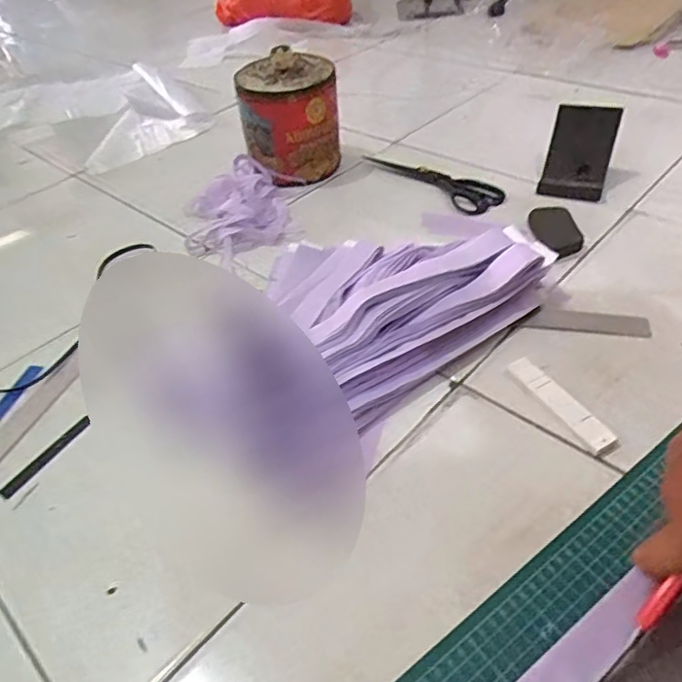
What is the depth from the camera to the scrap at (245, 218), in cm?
79.8
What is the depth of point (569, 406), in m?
0.502
